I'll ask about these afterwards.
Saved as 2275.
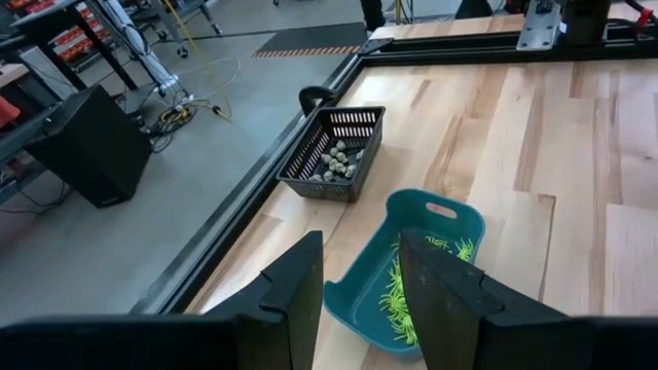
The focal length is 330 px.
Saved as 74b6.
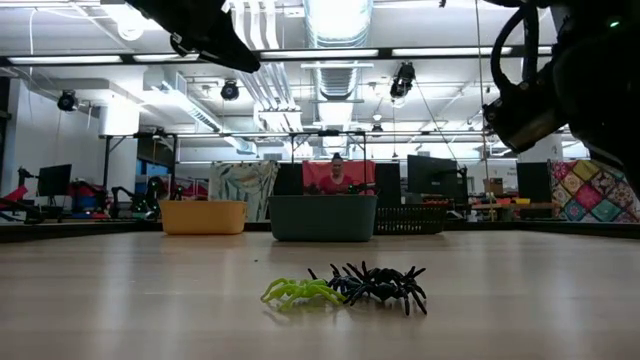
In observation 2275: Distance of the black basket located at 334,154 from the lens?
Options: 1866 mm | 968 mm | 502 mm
502 mm
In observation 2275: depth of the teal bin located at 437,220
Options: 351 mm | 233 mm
351 mm
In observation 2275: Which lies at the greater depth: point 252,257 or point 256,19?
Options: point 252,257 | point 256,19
point 256,19
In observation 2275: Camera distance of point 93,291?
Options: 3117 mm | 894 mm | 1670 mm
1670 mm
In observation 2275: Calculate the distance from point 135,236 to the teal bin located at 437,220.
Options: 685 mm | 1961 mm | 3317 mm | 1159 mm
1961 mm
